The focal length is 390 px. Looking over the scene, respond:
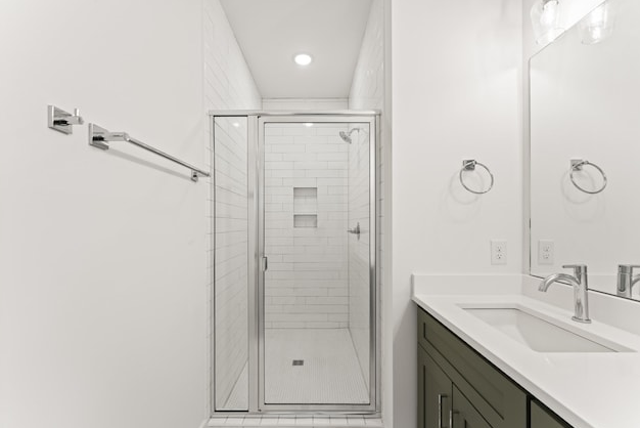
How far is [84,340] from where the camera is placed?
3.33ft

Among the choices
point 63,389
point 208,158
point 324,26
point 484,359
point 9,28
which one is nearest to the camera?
point 9,28

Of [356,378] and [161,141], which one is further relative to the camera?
[356,378]

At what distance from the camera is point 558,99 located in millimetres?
1642

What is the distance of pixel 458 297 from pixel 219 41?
2066mm

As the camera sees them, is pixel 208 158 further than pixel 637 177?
Yes

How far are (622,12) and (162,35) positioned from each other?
1641 mm

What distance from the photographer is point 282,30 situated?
2.92m

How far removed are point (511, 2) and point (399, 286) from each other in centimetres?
149

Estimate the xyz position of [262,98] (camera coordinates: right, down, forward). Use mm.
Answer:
(-652, -1297, 4430)

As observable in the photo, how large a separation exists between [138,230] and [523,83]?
1.83 m

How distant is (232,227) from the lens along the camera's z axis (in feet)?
7.56

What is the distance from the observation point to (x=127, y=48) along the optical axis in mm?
1242

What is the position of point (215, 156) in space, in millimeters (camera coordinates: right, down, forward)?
(-609, -335, 2279)

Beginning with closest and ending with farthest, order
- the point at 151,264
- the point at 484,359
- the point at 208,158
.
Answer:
1. the point at 484,359
2. the point at 151,264
3. the point at 208,158

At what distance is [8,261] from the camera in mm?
763

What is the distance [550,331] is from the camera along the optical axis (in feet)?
4.76

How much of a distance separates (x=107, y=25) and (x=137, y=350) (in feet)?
3.35

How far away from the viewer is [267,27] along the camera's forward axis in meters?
2.86

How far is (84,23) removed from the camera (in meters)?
1.01

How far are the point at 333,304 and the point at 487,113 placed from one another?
1.33 metres

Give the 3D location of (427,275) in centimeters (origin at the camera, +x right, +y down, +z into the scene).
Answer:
(52, 30, 188)

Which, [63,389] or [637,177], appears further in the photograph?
[637,177]
